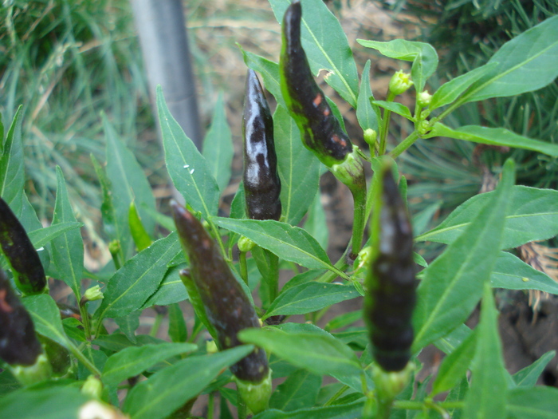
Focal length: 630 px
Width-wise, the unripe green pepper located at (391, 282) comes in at 1 centimeter.
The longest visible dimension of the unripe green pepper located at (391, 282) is 5 centimeters.
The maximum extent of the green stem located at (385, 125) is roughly 2 centimeters.
